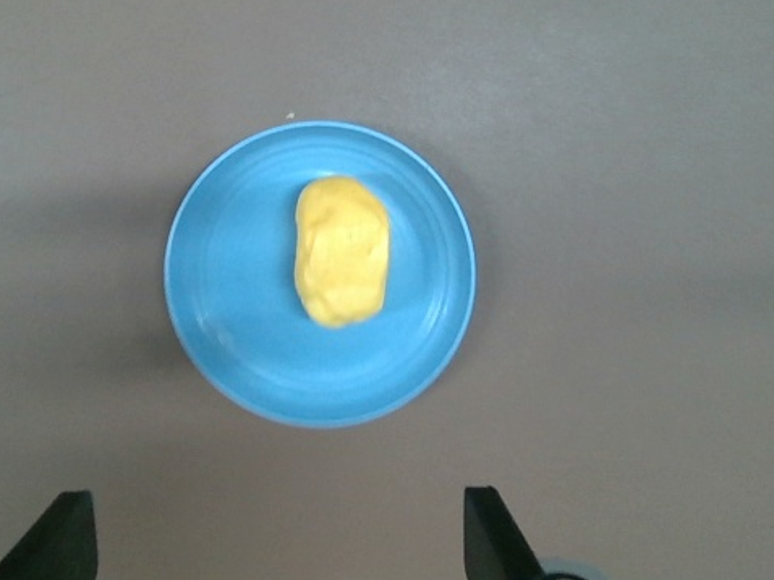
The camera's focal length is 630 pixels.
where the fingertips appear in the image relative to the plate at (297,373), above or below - below
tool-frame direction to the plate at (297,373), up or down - down
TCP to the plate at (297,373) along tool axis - 260 millimeters
